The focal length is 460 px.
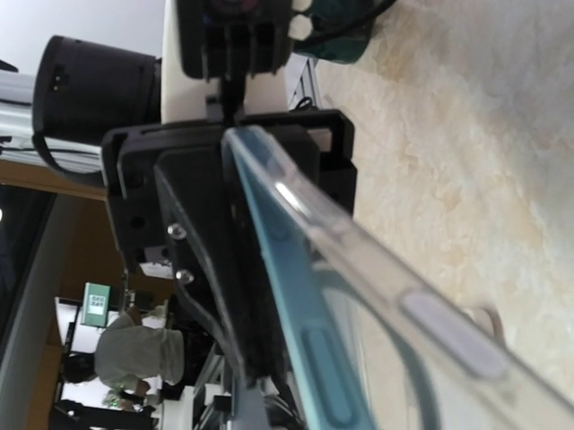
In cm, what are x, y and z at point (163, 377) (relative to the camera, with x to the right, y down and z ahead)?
(-75.2, 102.7, 275.3)

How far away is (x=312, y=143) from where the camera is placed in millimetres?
156

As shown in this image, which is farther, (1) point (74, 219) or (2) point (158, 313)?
(1) point (74, 219)

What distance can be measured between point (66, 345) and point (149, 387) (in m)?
1.194

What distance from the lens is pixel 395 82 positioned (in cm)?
38.4

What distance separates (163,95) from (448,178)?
19.6 cm

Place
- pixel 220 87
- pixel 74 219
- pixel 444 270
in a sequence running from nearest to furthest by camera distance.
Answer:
pixel 220 87
pixel 444 270
pixel 74 219

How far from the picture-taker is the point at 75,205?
6.068m

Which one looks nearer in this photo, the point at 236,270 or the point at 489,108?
the point at 236,270

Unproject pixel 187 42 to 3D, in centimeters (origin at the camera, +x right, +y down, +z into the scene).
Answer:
(-2.8, -5.1, 12.8)

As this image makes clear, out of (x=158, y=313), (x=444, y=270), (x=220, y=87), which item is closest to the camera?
(x=220, y=87)

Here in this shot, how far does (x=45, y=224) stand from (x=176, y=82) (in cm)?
663.5

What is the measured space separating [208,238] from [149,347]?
9.277 feet

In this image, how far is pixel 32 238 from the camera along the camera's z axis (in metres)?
5.826

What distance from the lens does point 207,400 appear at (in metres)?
0.875

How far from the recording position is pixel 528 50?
0.226 metres

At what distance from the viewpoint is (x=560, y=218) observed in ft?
0.634

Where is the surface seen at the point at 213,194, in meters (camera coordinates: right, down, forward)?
(-0.021, -0.006, 0.140)

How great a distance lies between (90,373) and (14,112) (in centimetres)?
259.6

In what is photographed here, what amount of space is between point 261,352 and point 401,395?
8.29 inches

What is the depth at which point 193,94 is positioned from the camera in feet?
0.550

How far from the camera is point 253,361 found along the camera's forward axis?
11.3 centimetres

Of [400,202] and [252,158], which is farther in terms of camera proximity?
[400,202]
